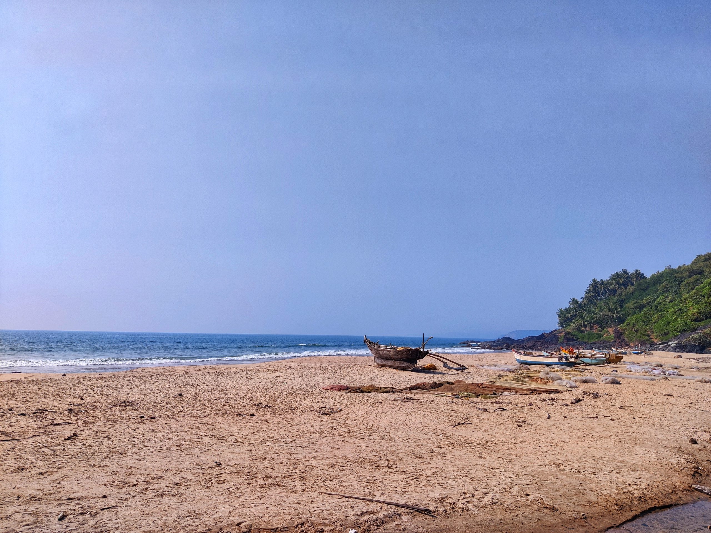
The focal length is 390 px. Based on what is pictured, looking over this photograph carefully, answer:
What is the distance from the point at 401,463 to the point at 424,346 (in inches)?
652

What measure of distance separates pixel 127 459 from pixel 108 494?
1.51 meters

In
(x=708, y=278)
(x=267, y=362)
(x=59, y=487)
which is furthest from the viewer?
(x=708, y=278)

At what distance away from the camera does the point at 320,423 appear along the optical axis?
9.23 metres

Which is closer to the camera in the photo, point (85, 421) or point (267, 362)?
point (85, 421)

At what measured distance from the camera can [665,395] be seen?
545 inches

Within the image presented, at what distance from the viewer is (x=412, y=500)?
497cm

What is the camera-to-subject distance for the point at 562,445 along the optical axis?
7617 mm

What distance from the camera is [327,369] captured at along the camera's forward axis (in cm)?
2433

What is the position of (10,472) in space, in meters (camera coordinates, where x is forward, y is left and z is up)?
(5.62, 4.98, -2.98)

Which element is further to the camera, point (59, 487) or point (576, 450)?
point (576, 450)

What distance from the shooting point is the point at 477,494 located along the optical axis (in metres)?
5.20

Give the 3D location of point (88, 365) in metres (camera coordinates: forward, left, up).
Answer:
(28.83, 19.77, -7.35)

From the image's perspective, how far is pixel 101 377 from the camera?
18422 mm

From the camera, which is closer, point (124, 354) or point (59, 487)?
point (59, 487)

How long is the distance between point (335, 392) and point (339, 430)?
226 inches

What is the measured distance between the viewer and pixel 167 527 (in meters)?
4.22

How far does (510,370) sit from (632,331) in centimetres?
4971

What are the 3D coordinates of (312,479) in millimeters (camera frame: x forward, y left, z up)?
(5676, 621, -3099)

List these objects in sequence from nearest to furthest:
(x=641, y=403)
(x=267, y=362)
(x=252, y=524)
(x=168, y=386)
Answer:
(x=252, y=524) < (x=641, y=403) < (x=168, y=386) < (x=267, y=362)

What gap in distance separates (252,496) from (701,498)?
20.9 ft

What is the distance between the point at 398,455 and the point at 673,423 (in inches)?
299

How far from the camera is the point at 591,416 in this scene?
10328 mm
